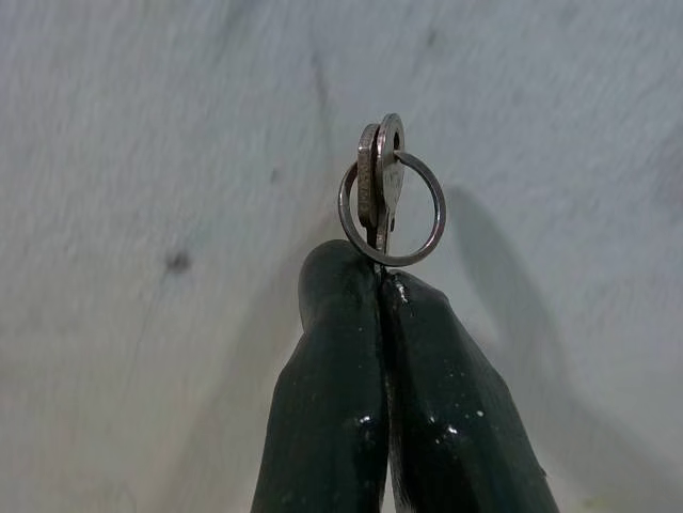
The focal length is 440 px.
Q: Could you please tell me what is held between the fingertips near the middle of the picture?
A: It is a small set of metal keys on a ring.
Q: Depth estimate for the keys at (381, 187), please. No need to be exact.
A: approximately 10 cm
Q: Say how far the spot at pixel (159, 177) is from the keys at (381, 187). No need to be exact.
A: approximately 6 cm
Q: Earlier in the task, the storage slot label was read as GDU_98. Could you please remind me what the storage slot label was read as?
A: The storage slot label was read as GDU_98.
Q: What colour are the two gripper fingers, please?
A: Very dark green, nearly black
Q: How far off is the spot at pixel (158, 75) from whoever took this picture? No need to be exact.
A: approximately 10 cm
Q: what depth is the spot at pixel (190, 71) at
No need to be exact.
A: approximately 10 cm
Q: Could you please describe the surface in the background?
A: A plain, pale surface with dark marks
